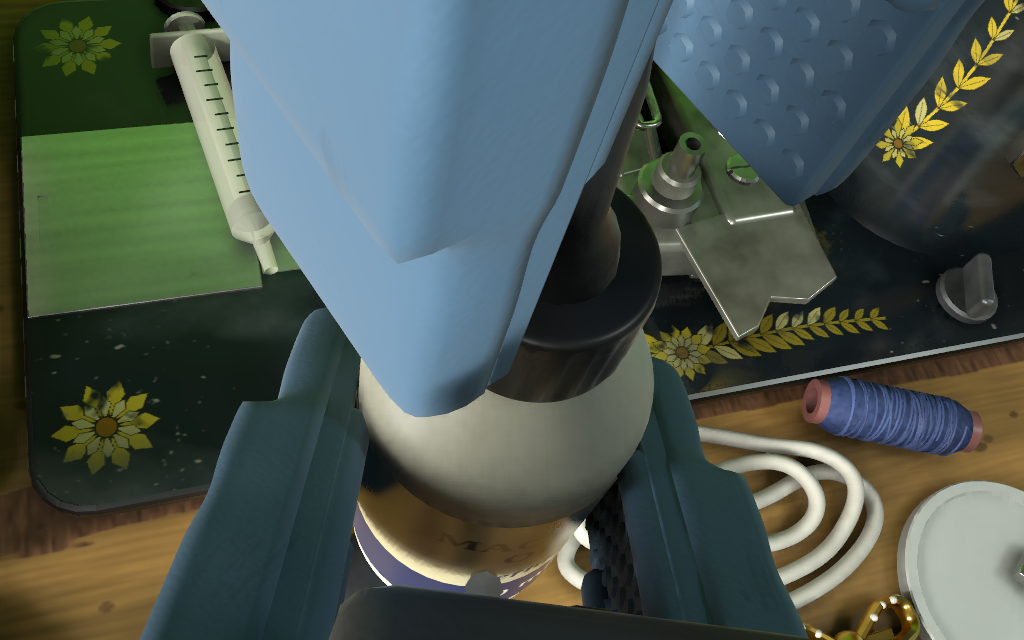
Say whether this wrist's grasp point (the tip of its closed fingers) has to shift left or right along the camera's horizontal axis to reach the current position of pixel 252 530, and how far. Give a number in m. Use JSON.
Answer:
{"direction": "left", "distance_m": 0.023}

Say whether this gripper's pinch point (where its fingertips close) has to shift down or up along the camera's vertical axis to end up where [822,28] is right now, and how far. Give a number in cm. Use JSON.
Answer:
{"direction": "up", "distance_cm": 3.9}

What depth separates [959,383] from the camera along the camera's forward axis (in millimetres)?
313

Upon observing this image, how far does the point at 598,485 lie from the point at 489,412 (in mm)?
19

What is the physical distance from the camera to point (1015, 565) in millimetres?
281

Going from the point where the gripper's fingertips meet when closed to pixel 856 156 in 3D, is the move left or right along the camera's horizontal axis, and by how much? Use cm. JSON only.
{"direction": "right", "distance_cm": 3.8}

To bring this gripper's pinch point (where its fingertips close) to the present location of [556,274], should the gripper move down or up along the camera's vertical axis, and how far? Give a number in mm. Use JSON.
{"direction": "up", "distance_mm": 19}

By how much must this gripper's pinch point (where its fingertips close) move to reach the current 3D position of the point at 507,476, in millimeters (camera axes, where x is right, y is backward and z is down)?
(4, 45, 5)

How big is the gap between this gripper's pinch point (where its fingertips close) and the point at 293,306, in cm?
13.6

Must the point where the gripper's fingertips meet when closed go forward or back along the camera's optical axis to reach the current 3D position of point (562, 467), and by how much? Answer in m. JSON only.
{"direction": "back", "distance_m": 0.044}

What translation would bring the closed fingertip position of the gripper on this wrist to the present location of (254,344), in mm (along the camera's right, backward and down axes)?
(-69, -113, -7)

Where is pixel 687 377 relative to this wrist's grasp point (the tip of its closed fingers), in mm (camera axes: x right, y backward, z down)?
(59, -132, 4)

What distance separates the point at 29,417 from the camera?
0.25 m

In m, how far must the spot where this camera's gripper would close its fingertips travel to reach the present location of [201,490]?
0.12

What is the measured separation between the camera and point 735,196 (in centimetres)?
29.6

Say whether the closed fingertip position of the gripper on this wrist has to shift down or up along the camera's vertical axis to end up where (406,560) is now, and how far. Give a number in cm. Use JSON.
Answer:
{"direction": "down", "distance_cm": 2.4}

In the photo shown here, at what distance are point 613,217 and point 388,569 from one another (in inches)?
3.45

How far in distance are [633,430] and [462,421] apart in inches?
0.91

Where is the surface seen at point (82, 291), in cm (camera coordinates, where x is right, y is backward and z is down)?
(-12.2, -26.7, -0.8)

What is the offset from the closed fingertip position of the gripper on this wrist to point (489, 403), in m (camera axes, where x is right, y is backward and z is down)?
(0.002, 0.048, -0.004)
